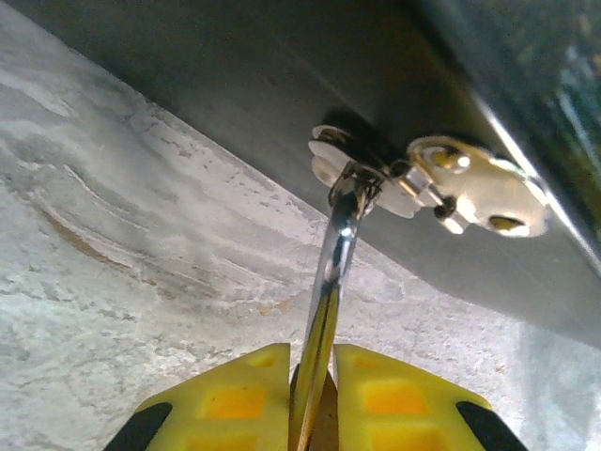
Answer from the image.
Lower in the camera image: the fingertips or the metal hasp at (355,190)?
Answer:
the fingertips
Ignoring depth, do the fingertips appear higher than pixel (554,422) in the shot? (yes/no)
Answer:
yes
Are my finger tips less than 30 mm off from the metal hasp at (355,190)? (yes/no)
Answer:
no
